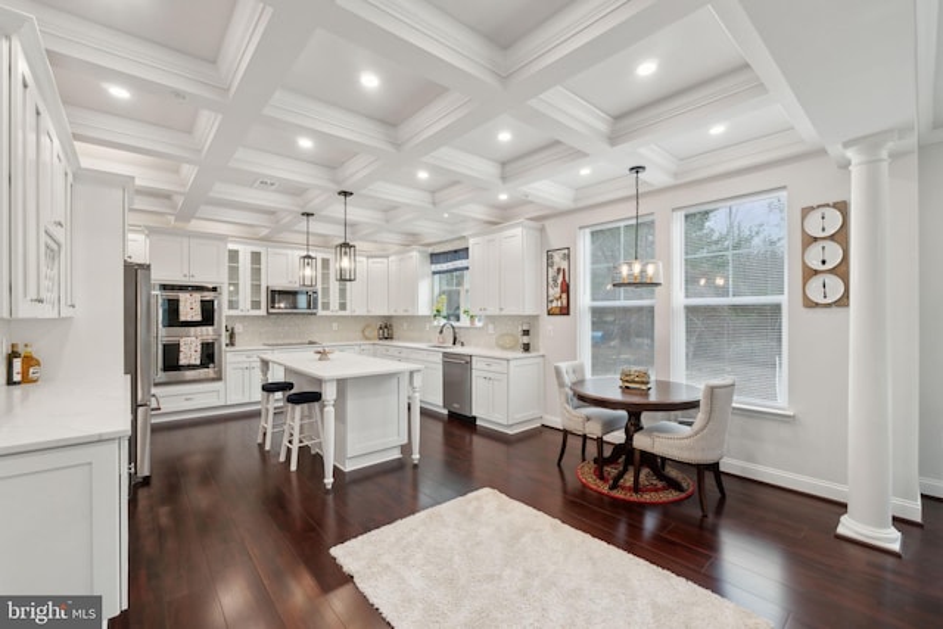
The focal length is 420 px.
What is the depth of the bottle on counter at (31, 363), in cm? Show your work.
Endpoints: (27, 343), (27, 383)
Actual size ≈ 24.7 cm
Size in pixels = 383 - 343 = 40 px
Depth = focal length · actual size / size in pixels = 420 · 24.7 / 40 = 259.4 cm
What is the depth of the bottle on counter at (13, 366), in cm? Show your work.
Endpoints: (14, 343), (14, 385)
Actual size ≈ 24.8 cm
Size in pixels = 385 - 343 = 42 px
Depth = focal length · actual size / size in pixels = 420 · 24.8 / 42 = 248.0 cm
